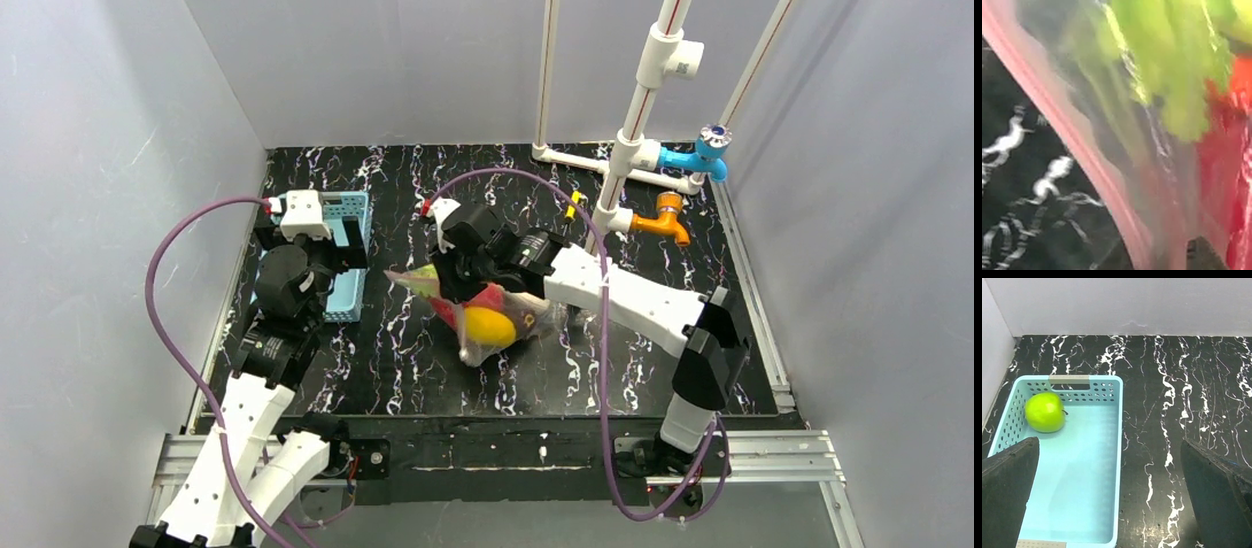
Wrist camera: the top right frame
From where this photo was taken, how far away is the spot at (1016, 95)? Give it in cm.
35.4 cm.
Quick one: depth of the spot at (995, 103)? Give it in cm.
35.8 cm.
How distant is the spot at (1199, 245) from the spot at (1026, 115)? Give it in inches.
9.1 in.
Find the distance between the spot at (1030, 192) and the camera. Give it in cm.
35.5 cm.
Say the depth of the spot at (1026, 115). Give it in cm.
35.3 cm.
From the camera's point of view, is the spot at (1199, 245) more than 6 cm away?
Yes.
